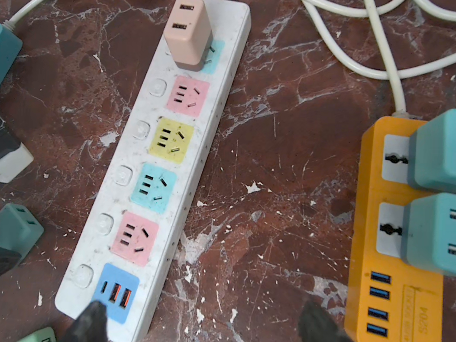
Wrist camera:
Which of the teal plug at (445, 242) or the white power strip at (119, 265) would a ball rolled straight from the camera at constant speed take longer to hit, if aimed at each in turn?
the white power strip
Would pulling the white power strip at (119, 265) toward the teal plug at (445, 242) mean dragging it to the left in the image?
no
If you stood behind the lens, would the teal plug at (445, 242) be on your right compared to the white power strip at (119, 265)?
yes
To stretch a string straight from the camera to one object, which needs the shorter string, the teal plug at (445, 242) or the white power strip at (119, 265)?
the teal plug
